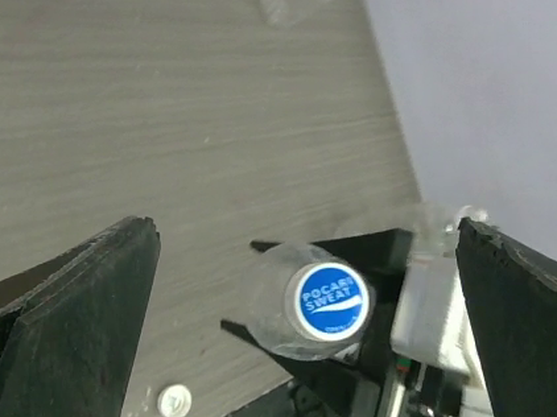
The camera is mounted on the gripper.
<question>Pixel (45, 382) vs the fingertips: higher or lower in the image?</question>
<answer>lower</answer>
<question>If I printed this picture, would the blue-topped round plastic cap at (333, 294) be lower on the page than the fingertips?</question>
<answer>yes</answer>
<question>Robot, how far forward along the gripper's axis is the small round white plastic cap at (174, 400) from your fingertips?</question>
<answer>6.7 cm</answer>
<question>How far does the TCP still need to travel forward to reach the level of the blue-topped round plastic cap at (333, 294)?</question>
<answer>0.9 cm</answer>
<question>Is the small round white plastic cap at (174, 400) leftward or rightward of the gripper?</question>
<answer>left</answer>
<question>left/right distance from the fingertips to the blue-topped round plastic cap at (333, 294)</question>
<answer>right 0.9 cm</answer>
